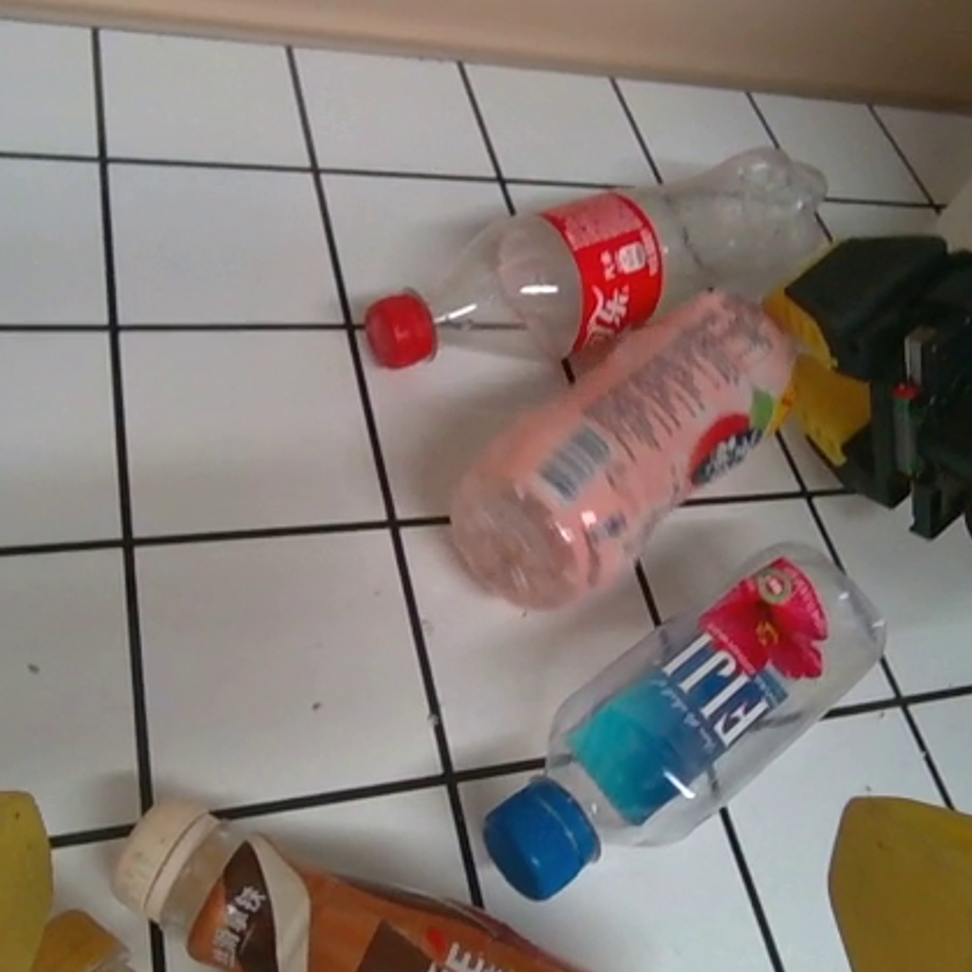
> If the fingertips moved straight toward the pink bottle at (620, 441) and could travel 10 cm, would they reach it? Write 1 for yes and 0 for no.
0
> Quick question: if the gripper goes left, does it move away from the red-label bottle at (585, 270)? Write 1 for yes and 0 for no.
1
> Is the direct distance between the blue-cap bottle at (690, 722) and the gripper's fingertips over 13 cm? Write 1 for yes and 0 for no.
1
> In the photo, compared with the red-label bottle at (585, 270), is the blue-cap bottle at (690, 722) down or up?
down
